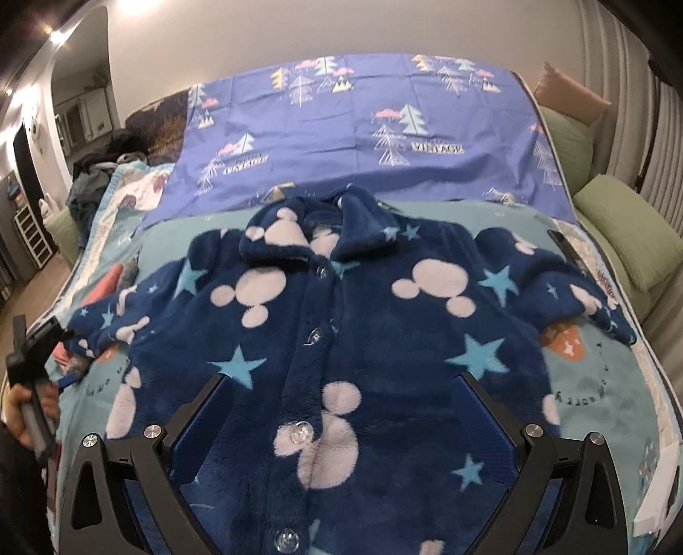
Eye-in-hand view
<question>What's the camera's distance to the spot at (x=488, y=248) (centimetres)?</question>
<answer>29 centimetres.</answer>
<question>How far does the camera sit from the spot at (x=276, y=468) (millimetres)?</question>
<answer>138 millimetres.</answer>
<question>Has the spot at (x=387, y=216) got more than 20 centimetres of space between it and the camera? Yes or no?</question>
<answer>Yes.</answer>
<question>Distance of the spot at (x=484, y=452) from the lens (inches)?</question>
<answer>3 inches.</answer>
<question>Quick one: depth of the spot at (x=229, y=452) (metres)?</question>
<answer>0.15 metres.</answer>
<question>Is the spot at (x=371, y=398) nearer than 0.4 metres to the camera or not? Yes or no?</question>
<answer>Yes.</answer>
